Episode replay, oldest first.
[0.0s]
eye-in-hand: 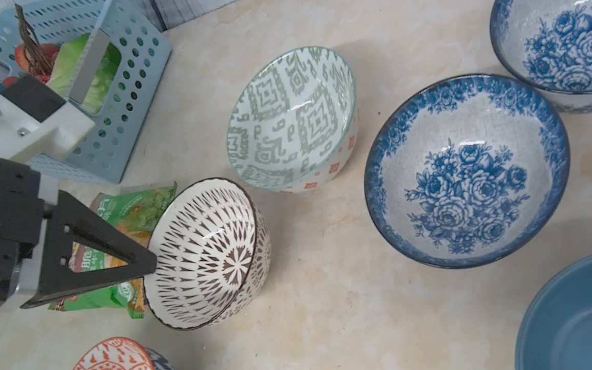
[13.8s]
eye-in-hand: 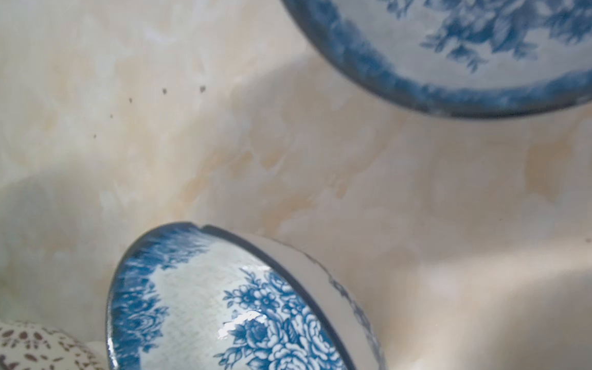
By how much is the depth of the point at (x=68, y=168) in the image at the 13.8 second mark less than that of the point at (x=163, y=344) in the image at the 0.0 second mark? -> 101 mm
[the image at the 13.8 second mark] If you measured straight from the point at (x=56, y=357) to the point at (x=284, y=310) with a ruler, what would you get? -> 132 mm
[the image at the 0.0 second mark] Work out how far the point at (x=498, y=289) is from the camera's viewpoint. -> 201 mm
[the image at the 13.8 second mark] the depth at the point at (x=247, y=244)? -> 100 mm
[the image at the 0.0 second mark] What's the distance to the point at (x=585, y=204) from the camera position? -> 193 mm
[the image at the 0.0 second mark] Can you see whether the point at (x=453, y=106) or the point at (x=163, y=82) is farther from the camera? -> The point at (x=163, y=82)
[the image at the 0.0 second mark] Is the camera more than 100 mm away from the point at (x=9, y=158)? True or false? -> True
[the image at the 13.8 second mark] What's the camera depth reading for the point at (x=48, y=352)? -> 189 mm
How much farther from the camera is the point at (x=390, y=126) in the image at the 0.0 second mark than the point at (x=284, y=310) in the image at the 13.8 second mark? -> 110 mm
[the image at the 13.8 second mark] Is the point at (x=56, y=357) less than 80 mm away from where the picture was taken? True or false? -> False
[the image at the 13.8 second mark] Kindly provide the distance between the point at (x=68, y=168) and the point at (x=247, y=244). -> 190 mm
